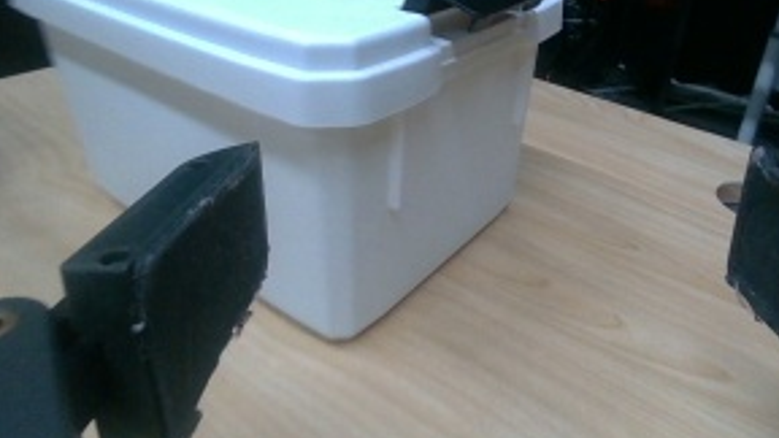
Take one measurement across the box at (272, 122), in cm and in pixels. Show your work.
Real span ≈ 25.3 cm
Opposite edges: (63, 85), (515, 167)
Span in pixels = sqrt((515 - 63)^2 + (167 - 85)^2) = 459 px
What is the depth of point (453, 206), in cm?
29.6
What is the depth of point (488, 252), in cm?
33.1
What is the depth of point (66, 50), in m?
0.302
